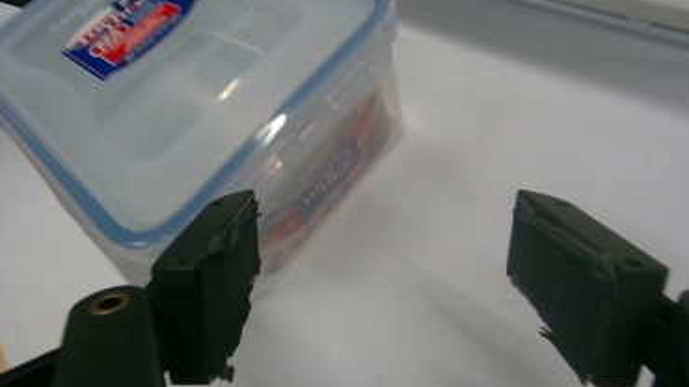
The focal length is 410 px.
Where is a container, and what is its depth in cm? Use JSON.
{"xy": [189, 92], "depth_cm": 14.0}
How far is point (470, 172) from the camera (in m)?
0.177
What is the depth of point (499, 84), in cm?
19.6
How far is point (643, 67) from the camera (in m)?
0.179
